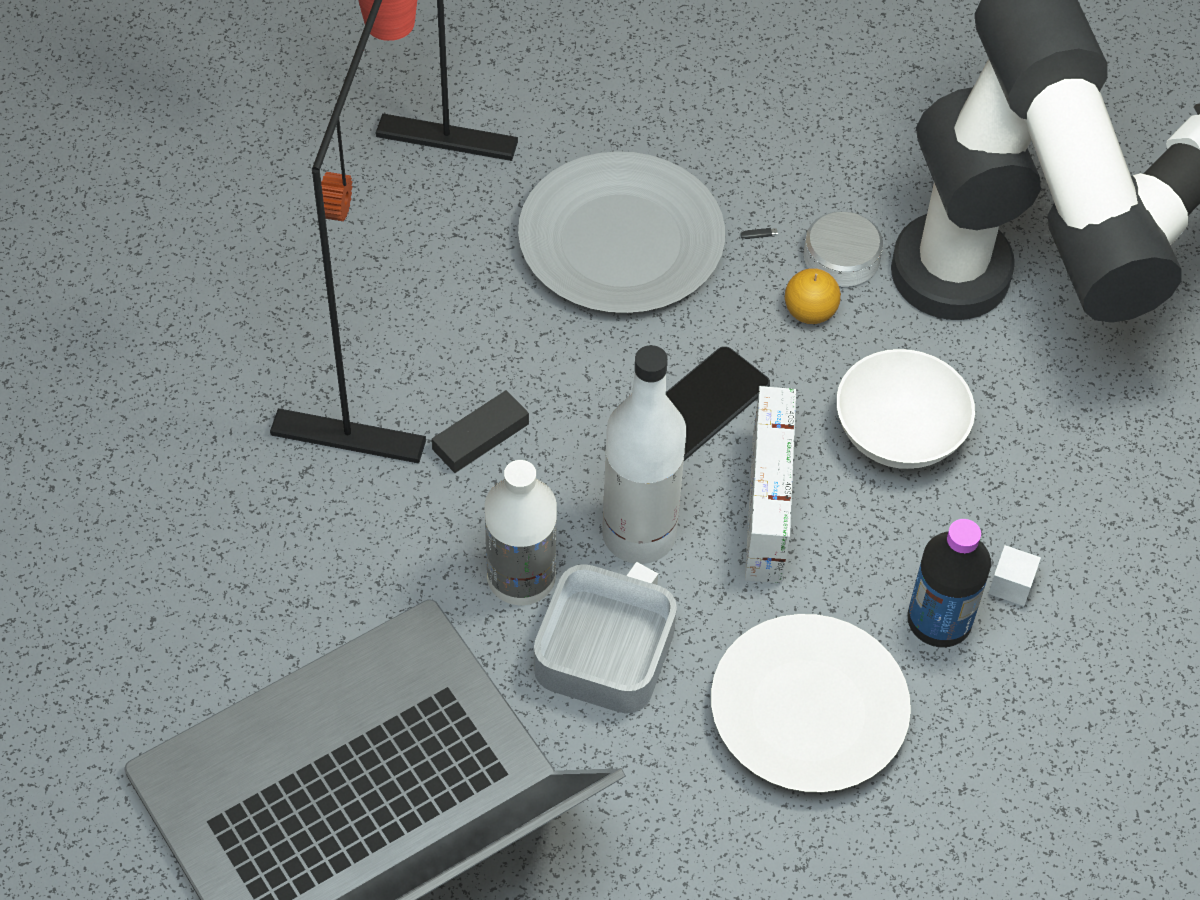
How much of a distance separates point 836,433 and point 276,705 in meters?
0.65

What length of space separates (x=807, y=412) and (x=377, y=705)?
22.21 inches

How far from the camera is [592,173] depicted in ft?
8.56

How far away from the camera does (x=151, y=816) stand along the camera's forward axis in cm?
216.5

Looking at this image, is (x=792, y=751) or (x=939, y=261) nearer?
(x=792, y=751)

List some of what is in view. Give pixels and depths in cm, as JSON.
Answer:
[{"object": "box", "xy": [771, 485], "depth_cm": 228.8}, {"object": "phone", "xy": [715, 395], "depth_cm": 245.0}]

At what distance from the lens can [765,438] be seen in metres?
2.32

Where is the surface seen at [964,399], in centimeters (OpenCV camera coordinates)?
(38.0, -5.3, 241.2)

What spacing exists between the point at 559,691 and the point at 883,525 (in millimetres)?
385

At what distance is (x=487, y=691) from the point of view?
2243mm

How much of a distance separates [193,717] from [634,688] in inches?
16.83

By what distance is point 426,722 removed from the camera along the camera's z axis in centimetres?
222.3

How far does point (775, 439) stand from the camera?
7.609 feet

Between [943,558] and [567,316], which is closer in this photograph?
[943,558]

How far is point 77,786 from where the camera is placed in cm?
219.1

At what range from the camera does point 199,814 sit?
216.5cm

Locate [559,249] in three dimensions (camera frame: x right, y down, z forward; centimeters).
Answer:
(-4.5, -22.2, 255.8)

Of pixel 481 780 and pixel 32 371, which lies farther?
pixel 32 371
